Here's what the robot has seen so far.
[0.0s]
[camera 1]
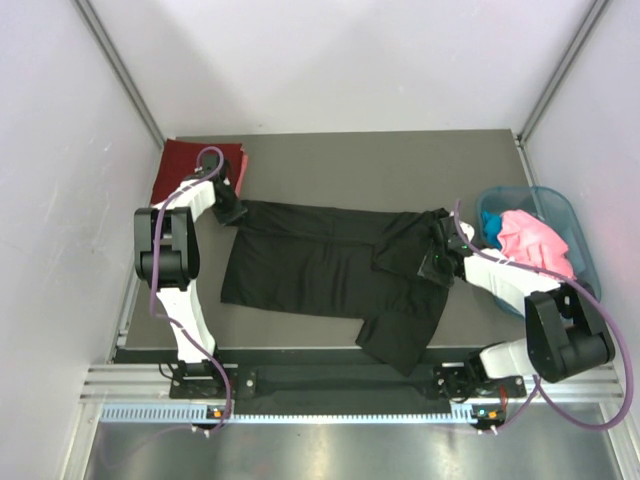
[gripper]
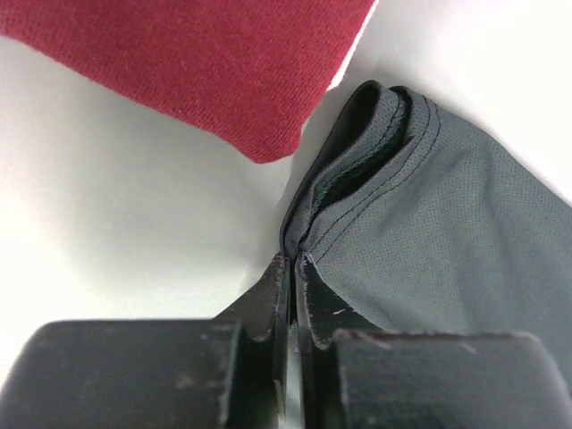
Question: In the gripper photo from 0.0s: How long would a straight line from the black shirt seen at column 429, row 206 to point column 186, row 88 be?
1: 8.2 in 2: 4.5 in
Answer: 2

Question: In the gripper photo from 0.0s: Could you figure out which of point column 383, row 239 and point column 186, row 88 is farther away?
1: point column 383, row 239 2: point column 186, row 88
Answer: 1

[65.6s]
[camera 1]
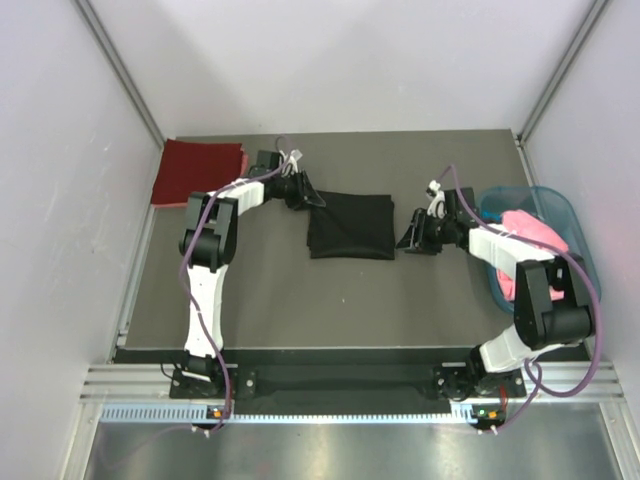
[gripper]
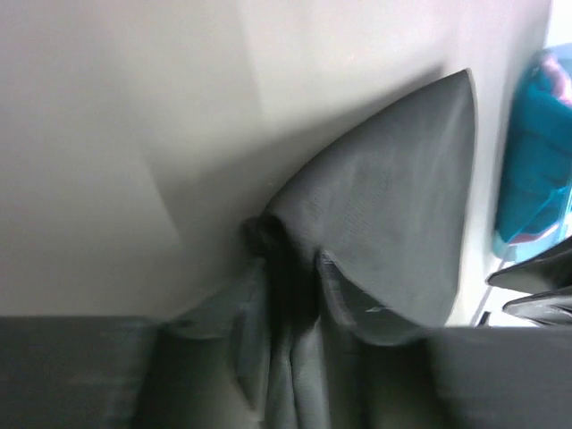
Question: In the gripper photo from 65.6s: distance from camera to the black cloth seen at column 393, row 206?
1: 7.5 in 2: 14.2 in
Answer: 1

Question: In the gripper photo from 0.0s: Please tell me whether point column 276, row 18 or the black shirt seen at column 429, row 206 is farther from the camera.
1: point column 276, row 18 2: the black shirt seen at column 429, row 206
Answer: 2

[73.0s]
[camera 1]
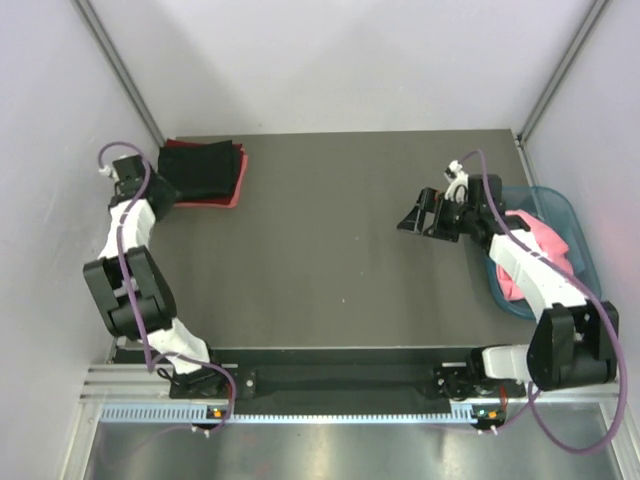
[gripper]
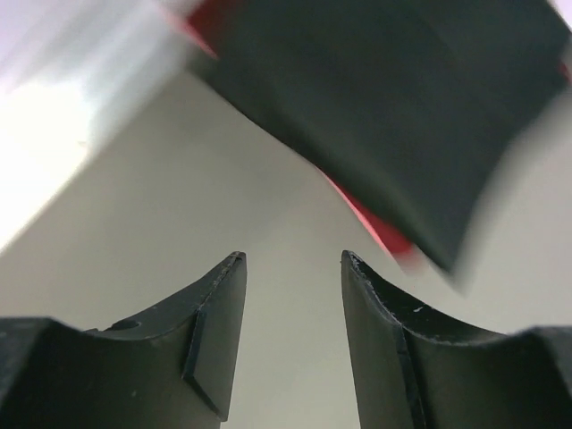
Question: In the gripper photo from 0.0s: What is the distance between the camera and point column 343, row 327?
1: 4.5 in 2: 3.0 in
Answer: 2

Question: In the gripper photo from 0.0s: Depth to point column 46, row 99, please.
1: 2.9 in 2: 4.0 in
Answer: 2

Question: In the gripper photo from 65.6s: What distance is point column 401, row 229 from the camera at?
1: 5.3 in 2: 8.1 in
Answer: 2

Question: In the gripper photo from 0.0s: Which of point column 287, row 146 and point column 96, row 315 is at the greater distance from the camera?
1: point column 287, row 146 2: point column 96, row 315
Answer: 2

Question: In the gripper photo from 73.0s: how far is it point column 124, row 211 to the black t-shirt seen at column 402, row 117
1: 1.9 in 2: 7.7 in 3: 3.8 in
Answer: 2

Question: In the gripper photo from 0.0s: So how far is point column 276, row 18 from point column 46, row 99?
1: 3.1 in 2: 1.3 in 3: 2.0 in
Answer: 1

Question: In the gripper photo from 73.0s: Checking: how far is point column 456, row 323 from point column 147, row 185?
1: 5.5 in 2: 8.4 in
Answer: 2

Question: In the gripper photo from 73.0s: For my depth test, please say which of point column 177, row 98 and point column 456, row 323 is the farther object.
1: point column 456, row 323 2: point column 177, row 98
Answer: 2

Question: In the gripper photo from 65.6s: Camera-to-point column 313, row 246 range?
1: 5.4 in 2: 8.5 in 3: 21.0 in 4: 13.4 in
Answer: 1

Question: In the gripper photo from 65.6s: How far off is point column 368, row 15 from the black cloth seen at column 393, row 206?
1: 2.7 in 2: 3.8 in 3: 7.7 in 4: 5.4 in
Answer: 2

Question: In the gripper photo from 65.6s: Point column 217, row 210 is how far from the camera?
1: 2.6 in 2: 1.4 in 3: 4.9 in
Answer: 3

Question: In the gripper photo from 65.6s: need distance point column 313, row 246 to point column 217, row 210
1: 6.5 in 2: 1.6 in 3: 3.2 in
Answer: 2

